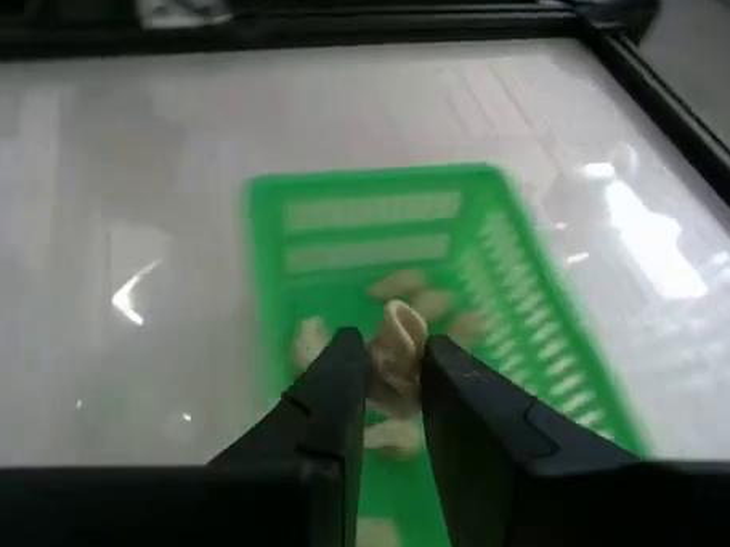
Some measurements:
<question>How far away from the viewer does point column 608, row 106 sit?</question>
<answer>around 37.4 cm</answer>
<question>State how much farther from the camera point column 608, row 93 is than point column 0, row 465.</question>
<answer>around 20.4 cm</answer>
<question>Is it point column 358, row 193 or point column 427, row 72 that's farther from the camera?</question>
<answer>point column 427, row 72</answer>
